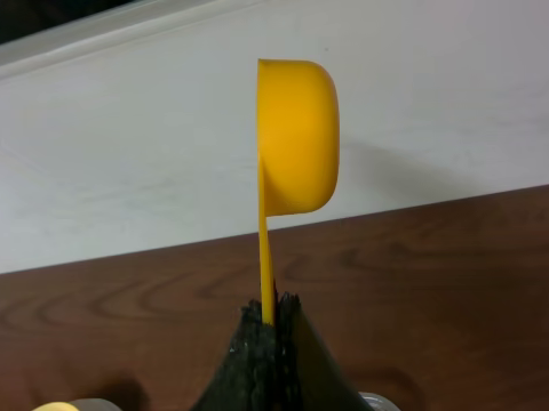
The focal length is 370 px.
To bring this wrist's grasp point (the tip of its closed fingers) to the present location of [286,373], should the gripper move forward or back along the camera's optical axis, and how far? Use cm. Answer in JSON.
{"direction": "back", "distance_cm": 2.9}

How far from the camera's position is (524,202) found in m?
0.56

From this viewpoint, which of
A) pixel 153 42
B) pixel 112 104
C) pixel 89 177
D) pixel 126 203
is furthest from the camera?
pixel 126 203

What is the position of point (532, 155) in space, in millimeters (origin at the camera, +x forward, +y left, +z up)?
(536, -368, 71)

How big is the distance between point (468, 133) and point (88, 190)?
1.849 feet

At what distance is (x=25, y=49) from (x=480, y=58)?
0.56 m

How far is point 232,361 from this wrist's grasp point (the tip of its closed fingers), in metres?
0.02

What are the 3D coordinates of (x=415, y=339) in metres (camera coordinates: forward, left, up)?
(0.462, -0.174, -0.166)

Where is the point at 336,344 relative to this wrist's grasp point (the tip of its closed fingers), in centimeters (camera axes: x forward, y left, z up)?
(38.5, -8.3, -14.4)

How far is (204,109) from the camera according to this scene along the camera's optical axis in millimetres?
479

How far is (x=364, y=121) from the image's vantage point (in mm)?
495

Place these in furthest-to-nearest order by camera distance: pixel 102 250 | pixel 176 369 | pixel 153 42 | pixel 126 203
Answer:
pixel 102 250
pixel 126 203
pixel 176 369
pixel 153 42

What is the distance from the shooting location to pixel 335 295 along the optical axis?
20.81 inches

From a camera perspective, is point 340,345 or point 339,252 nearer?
point 340,345

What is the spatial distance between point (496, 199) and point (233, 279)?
1.399 ft

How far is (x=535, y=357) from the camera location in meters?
0.42

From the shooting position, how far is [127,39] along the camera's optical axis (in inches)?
16.61

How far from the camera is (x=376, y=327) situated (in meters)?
0.48

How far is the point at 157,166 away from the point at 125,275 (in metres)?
0.23

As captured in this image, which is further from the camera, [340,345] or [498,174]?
[498,174]

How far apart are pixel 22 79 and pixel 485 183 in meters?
0.66

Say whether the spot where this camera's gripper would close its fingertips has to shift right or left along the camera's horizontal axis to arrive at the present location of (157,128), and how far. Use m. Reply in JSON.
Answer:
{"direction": "left", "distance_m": 0.156}

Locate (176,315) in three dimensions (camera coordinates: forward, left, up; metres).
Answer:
(0.566, 0.150, -0.169)

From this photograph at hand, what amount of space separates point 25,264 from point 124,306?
0.877 feet

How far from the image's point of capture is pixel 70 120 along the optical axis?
0.49 meters

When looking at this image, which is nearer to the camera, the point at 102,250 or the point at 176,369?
the point at 176,369

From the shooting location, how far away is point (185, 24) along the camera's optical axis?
41.2 cm
